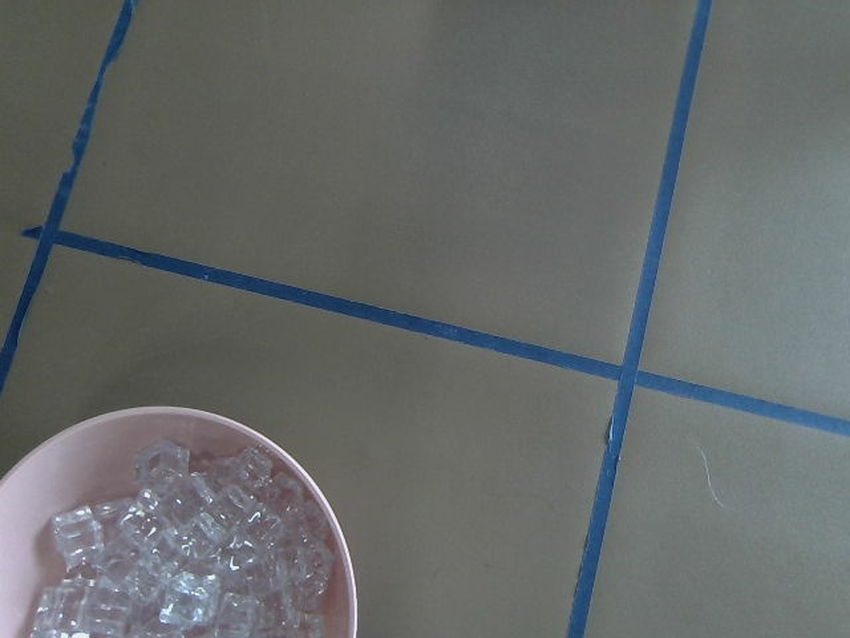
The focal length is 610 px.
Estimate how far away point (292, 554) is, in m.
0.351
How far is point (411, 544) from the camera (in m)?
0.389
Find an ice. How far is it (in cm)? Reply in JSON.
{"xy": [77, 534], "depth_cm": 34.8}
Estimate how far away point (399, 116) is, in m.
0.429
